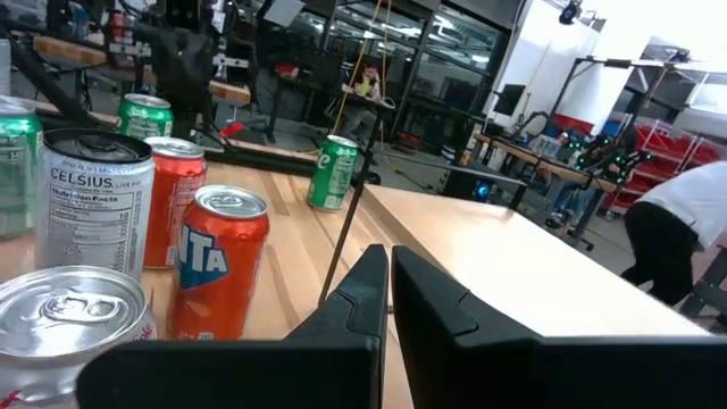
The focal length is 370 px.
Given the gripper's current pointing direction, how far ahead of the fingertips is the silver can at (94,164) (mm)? about 93 millimetres
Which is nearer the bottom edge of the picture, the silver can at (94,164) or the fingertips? the fingertips
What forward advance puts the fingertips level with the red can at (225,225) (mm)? about 140 millimetres
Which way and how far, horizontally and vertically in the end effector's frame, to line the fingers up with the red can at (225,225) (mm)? left 106 millimetres / down 51 millimetres
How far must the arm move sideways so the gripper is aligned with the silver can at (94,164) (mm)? left 152 millimetres
